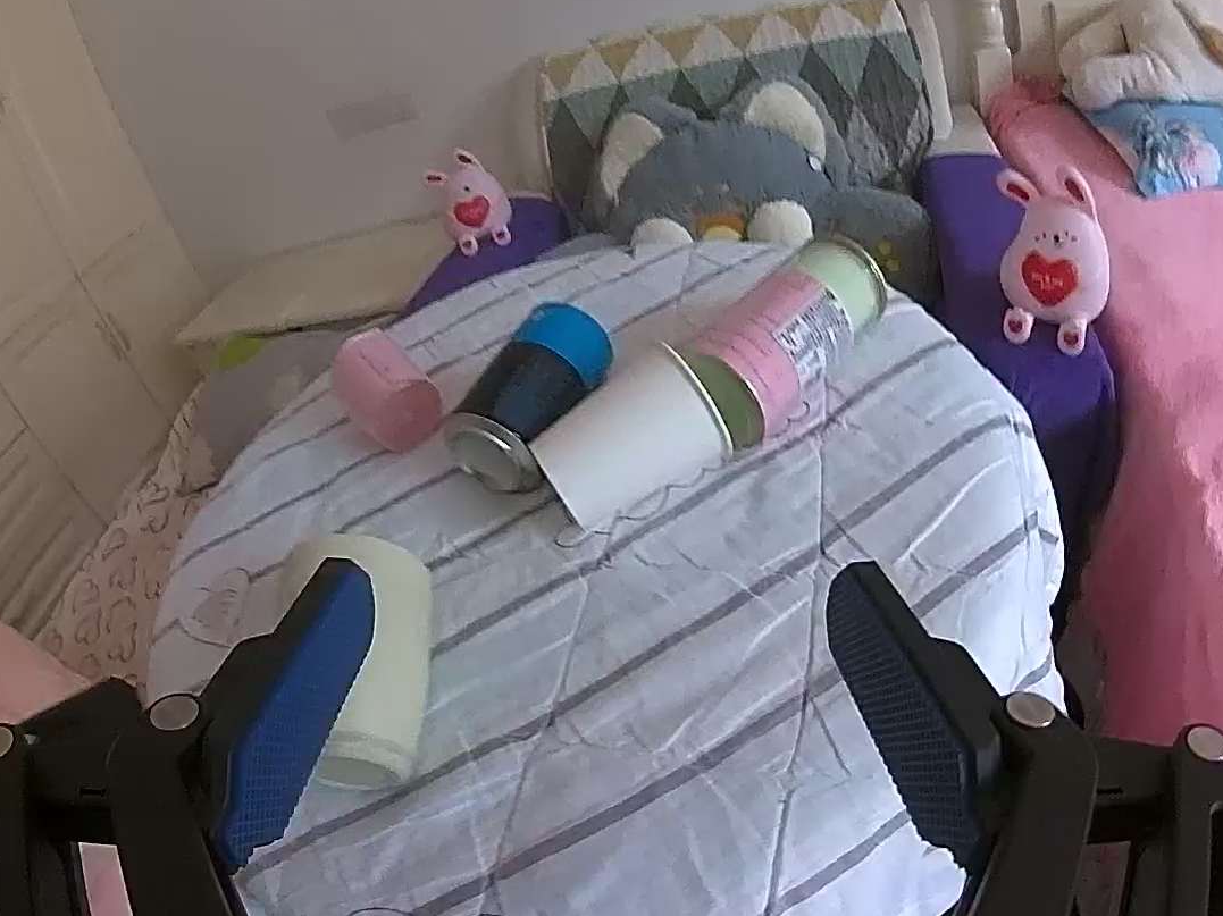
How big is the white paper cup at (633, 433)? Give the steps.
Real size ≈ 9.0 cm
Edge pixels: (547, 480), (707, 393)
Size in the image = √((707 − 547)² + (480 − 393)²) = 182 px
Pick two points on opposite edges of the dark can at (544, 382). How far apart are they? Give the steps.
Real size ≈ 12.4 cm
Edge pixels: (475, 476), (592, 317)
Size in the image = √((592 − 475)² + (476 − 317)²) = 197 px
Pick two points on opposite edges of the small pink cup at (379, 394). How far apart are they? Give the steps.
Real size ≈ 5.8 cm
Edge pixels: (352, 418), (415, 364)
Size in the image = √((415 − 352)² + (418 − 364)²) = 83 px
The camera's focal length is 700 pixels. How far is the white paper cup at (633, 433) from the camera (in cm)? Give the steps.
Distance from the camera = focal length × real size / size in the image = 700 × 9.0 / 182 = 34.6 cm
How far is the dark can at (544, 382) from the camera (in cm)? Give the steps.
Distance from the camera = focal length × real size / size in the image = 700 × 12.4 / 197 = 44.1 cm
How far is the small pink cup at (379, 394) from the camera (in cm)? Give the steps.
Distance from the camera = focal length × real size / size in the image = 700 × 5.8 / 83 = 48.9 cm
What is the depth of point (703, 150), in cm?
100.3
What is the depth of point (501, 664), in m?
0.314
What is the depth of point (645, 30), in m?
1.196
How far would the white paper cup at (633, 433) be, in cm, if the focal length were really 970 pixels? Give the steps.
Distance from the camera = focal length × real size / size in the image = 970 × 9.0 / 182 = 48.0 cm
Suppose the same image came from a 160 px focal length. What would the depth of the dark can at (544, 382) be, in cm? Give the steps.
Distance from the camera = focal length × real size / size in the image = 160 × 12.4 / 197 = 10.1 cm
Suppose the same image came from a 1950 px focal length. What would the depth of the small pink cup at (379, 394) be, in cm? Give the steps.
Distance from the camera = focal length × real size / size in the image = 1950 × 5.8 / 83 = 136.3 cm
